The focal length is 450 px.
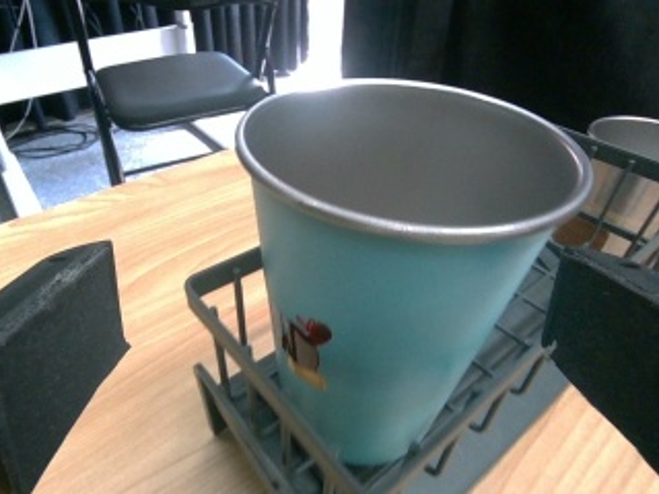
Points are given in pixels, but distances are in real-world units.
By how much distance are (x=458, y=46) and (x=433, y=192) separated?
143.8cm

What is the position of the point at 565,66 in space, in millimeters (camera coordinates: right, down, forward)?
(602, -463, 1198)

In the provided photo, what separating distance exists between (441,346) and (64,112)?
2.12m

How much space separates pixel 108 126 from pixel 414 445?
1.03 m

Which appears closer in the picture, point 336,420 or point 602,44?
point 336,420

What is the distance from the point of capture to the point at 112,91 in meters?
1.00

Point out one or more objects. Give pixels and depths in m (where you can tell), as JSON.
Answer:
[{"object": "black wire basket", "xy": [217, 280]}, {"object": "teal metal cup", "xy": [400, 278], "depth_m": 0.092}]

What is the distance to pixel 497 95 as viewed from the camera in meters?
1.38

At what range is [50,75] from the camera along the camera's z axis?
4.628 feet

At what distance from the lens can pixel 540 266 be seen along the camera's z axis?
28.1cm

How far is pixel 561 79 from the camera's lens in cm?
121.5

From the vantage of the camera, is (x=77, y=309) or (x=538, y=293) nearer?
(x=77, y=309)

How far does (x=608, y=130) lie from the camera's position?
1.077ft

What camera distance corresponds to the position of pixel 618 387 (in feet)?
0.25

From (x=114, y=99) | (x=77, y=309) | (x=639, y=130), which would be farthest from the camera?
(x=114, y=99)

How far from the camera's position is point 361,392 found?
0.12 meters

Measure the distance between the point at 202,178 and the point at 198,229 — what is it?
0.263ft

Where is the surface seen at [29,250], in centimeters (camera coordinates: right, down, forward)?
(-22.3, 0.2, 31.3)
